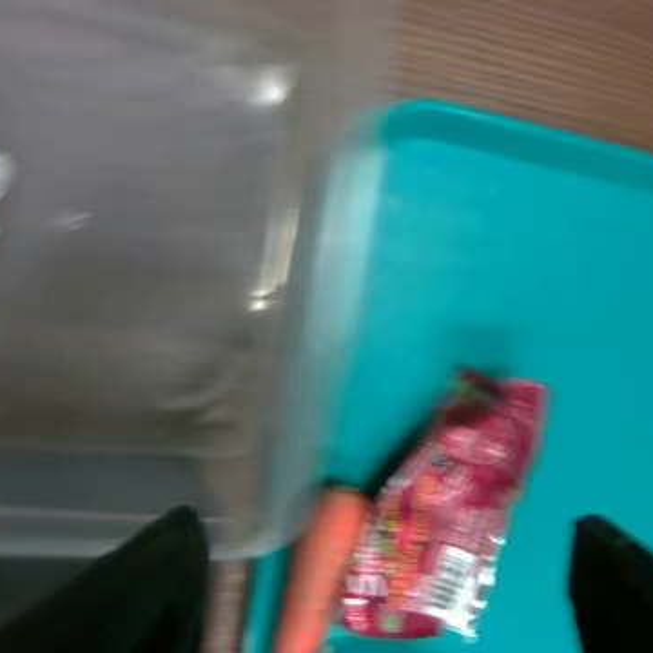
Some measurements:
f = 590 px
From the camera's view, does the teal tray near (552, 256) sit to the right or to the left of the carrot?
right
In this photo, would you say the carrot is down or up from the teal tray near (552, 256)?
down
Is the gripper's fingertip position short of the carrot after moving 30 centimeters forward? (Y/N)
N
